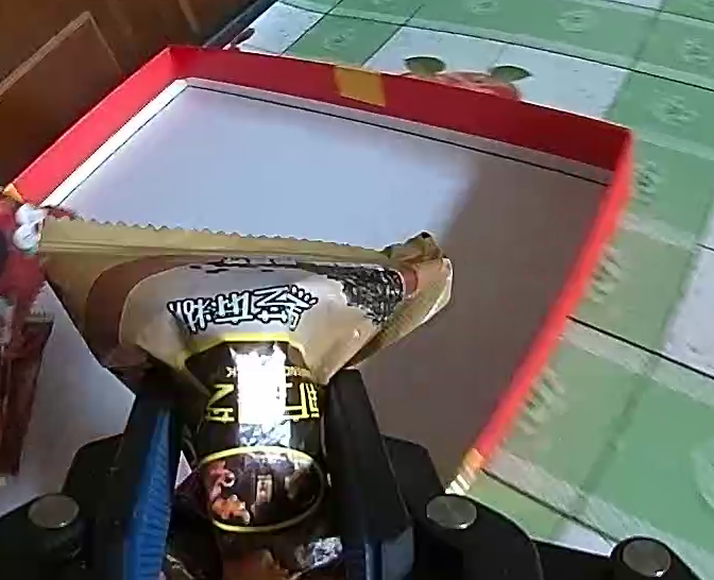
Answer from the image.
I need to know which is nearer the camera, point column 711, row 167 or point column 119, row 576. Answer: point column 119, row 576
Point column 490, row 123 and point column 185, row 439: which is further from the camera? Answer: point column 490, row 123
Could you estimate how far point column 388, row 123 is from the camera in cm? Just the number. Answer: 28.3
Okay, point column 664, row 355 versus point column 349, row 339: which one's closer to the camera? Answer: point column 349, row 339
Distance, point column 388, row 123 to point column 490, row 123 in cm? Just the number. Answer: 5.3
